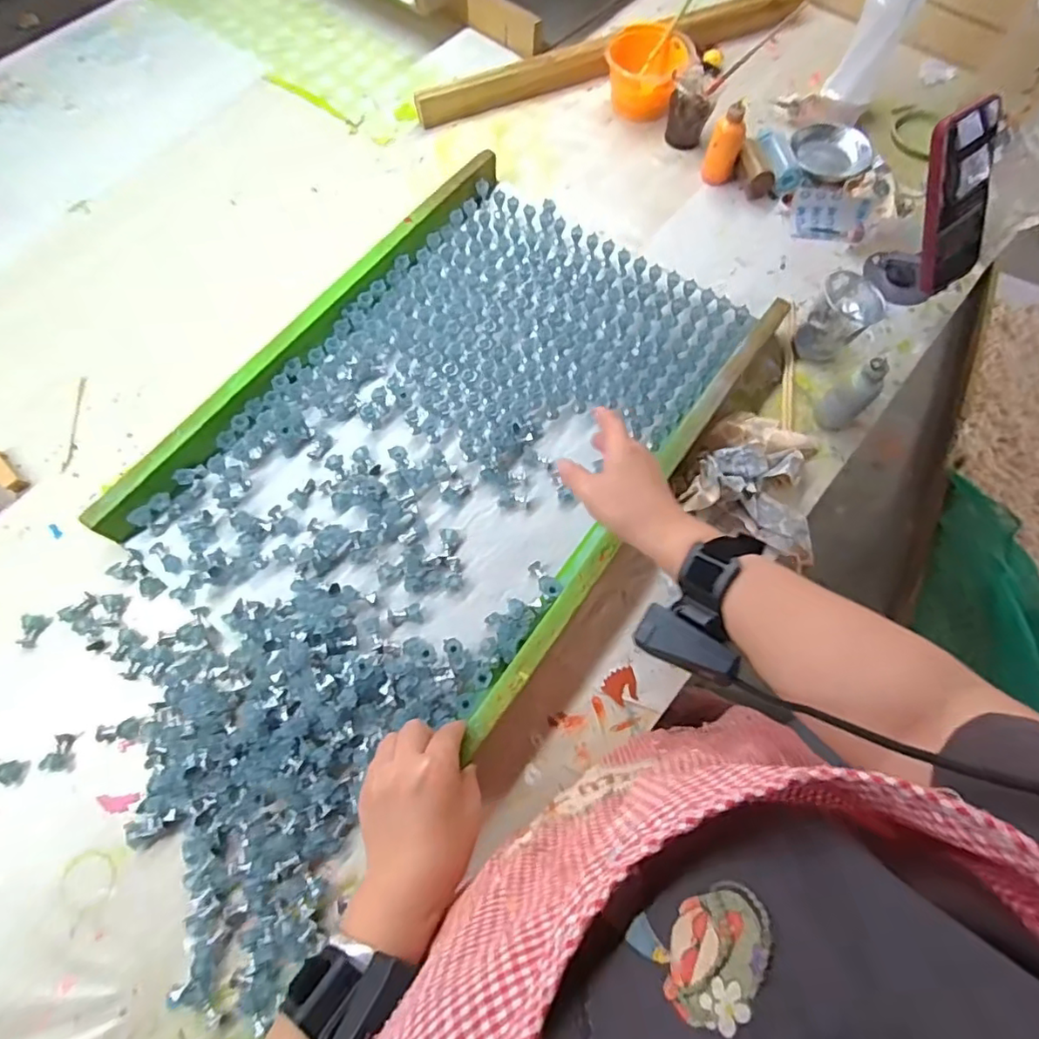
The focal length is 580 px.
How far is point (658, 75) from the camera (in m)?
0.747
